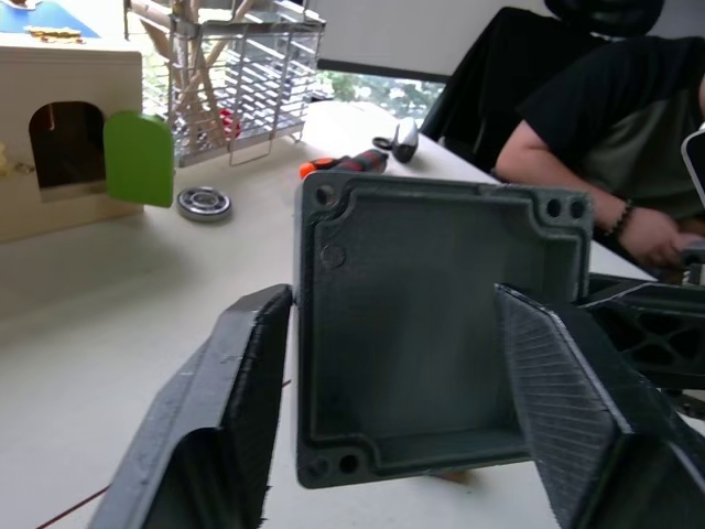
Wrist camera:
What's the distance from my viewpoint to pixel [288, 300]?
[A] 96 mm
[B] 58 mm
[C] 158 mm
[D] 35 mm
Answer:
A
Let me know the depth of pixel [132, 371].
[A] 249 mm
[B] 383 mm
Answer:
A
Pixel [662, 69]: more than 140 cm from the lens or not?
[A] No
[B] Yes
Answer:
A
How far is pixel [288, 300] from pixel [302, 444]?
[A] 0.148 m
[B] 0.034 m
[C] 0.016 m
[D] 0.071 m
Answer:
B
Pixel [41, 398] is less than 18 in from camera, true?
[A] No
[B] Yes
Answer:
B
